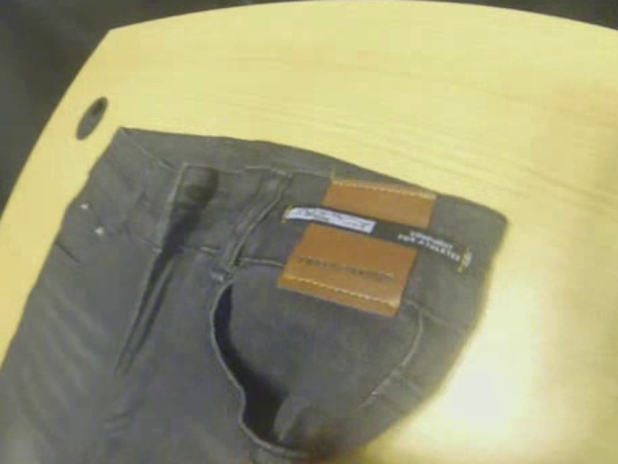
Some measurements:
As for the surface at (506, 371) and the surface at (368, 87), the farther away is the surface at (368, 87).
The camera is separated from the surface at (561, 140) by 0.162 m.
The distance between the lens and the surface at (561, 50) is 0.175 m.
